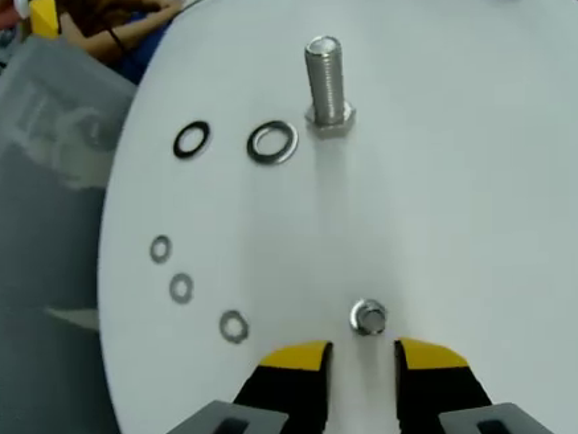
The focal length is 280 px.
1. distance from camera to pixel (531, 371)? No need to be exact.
Roughly 10 cm from the viewpoint.
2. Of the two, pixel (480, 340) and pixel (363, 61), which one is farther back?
Pixel (363, 61) sits farther back.
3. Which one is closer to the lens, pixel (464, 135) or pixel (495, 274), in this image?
Pixel (495, 274) is nearer.
